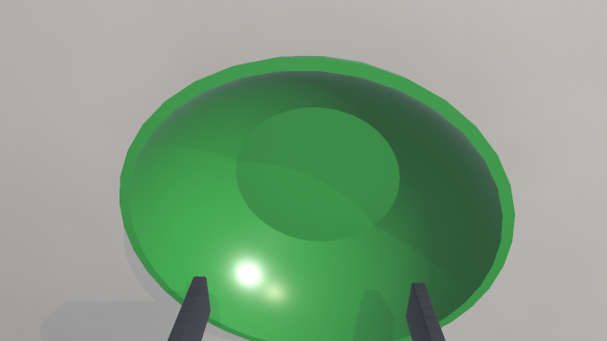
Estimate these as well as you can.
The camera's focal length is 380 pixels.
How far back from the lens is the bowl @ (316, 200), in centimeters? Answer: Looks like 14.6 cm.
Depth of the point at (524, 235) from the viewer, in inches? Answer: The depth is 5.9 in.
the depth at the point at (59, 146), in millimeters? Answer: It's 149 mm away.
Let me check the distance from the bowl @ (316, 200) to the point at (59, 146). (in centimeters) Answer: Approximately 10.2 cm.
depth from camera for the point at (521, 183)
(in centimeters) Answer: Depth: 13.7 cm.
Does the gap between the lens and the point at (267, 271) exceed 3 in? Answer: yes
